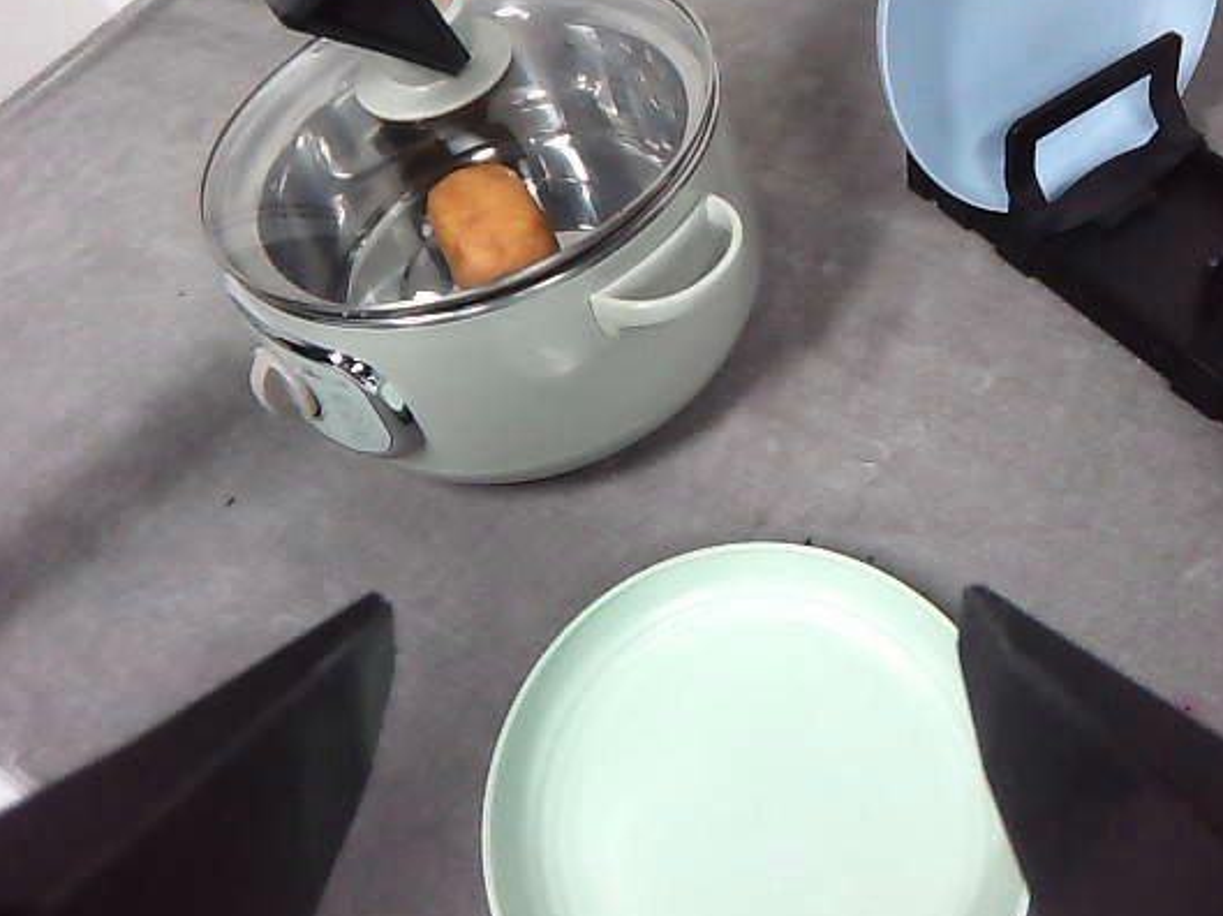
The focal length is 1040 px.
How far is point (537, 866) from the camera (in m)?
0.39
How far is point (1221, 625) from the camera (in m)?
0.41
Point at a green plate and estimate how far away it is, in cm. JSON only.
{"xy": [754, 748], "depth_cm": 40.6}
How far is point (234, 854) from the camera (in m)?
0.09
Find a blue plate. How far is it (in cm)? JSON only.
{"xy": [1053, 5], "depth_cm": 52.2}
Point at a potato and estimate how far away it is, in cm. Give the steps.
Location: (493, 220)
Edges: (436, 246), (532, 198)
Size in the image = √((532 - 436)² + (246 - 198)²) = 107 px
True size ≈ 5.1 cm
Distance from the camera = focal length · true size / size in the image = 1040 · 5.1 / 107 = 49.6 cm
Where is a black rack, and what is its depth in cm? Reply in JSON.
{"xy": [1212, 271], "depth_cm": 42.4}
